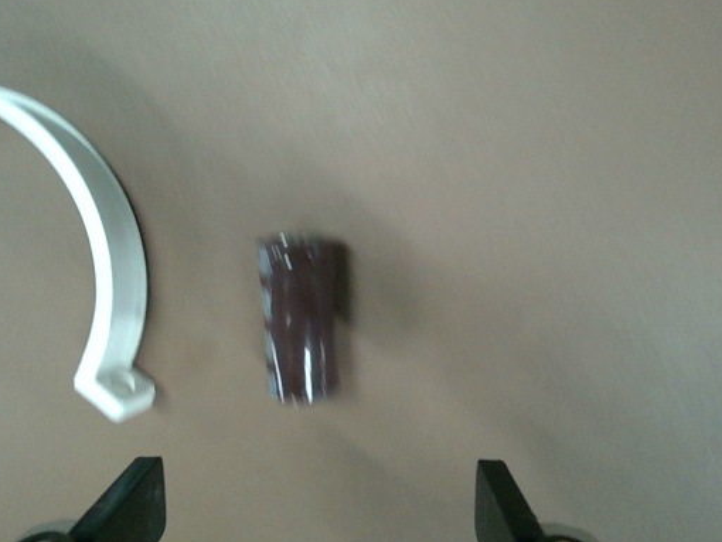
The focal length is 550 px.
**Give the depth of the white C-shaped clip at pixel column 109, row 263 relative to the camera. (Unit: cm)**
21.4 centimetres.

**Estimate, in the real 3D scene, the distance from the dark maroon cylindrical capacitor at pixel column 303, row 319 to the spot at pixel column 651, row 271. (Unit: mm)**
131 millimetres.

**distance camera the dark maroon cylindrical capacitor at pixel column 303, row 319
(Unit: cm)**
20.2 centimetres.

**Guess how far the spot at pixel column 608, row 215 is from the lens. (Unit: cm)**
20.4 centimetres.

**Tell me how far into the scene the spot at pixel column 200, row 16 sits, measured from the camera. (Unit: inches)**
8.5 inches.

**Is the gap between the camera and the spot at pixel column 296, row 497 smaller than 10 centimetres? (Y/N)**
N.

